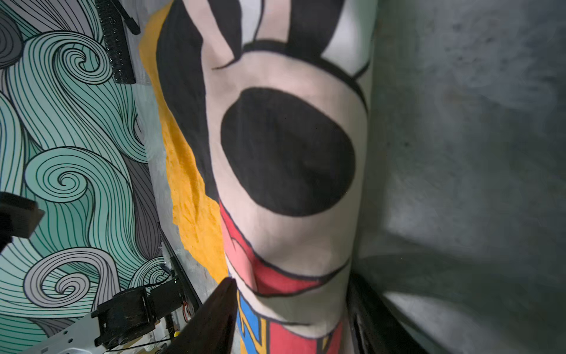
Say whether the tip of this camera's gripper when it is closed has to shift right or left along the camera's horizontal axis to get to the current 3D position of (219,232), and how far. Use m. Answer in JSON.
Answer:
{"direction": "left", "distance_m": 0.064}

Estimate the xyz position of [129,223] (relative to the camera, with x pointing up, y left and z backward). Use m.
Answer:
(-0.152, 0.530, -0.672)

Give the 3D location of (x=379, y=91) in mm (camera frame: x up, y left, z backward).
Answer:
(26, -31, -66)

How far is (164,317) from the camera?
449mm

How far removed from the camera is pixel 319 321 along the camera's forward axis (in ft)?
0.265

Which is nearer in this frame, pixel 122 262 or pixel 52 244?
pixel 52 244

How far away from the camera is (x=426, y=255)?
0.068m

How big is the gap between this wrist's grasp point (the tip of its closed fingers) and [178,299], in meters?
0.487

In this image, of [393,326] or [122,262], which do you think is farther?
[122,262]

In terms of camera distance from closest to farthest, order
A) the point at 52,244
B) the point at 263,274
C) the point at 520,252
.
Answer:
1. the point at 520,252
2. the point at 263,274
3. the point at 52,244

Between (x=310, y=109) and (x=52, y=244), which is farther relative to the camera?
(x=52, y=244)

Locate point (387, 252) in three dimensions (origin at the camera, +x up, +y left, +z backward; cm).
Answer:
(-2.8, -4.0, -7.7)

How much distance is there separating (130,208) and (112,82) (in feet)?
1.213

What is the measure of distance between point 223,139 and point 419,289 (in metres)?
0.094

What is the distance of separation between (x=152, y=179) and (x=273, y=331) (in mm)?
659

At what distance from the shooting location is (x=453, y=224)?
0.061 meters

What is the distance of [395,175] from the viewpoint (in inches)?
2.73

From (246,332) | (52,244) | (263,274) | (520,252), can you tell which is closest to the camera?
(520,252)

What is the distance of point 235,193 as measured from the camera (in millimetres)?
89

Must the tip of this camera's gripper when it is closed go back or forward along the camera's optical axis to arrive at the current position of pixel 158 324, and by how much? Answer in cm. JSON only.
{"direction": "forward", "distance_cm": 35.4}

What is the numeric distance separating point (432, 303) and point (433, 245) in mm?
21

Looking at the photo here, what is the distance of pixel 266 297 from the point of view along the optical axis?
84mm

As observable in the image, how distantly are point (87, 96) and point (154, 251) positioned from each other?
510mm

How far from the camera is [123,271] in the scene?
0.685m

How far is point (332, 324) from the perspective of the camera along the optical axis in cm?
8.4

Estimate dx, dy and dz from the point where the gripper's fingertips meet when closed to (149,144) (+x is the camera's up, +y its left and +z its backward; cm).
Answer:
(12.6, 35.7, -42.3)

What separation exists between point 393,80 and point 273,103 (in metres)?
0.038
